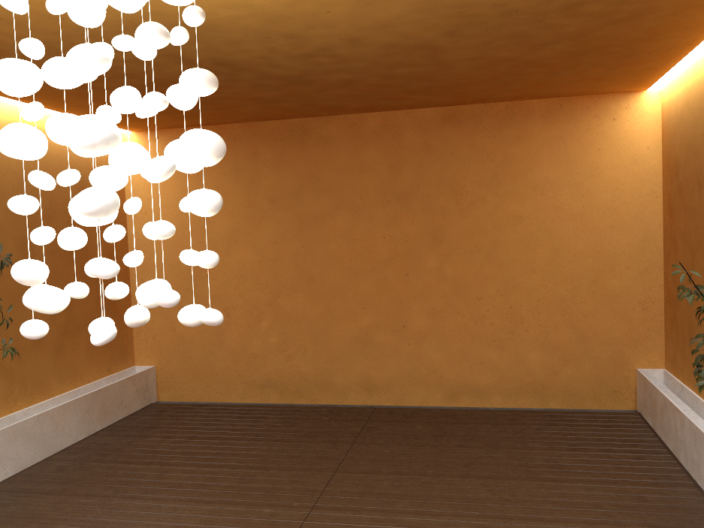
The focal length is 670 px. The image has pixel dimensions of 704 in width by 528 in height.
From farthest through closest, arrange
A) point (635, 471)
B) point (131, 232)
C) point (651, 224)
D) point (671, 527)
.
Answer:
point (131, 232) > point (651, 224) > point (635, 471) > point (671, 527)

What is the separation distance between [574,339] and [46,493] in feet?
15.6

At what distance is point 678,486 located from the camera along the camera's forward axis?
4493mm

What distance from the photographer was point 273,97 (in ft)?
19.0

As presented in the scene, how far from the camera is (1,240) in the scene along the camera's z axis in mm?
5436

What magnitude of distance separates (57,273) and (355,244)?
288 cm

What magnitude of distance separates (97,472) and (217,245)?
2770 millimetres

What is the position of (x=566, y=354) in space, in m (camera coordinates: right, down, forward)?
(2.07, 0.88, 6.49)

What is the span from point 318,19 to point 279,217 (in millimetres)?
3396

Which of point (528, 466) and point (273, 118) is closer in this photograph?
point (528, 466)

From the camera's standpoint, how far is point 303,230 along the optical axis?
6.96 m

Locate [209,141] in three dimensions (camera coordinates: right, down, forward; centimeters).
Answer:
(-46, -39, 213)

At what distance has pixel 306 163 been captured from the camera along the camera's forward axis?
6914 millimetres

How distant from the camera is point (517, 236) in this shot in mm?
6529

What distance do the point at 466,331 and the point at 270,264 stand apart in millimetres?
2159

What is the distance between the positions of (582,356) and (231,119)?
421cm

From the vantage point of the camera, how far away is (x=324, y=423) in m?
6.24

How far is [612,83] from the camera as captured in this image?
5.86 meters

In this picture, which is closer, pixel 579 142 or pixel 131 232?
pixel 579 142

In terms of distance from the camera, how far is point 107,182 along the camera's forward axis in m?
2.19

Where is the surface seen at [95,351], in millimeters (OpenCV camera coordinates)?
(-2601, 890, 6687)

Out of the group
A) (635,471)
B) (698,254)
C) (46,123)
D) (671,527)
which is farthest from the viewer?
(698,254)

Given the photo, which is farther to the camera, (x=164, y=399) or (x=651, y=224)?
(x=164, y=399)
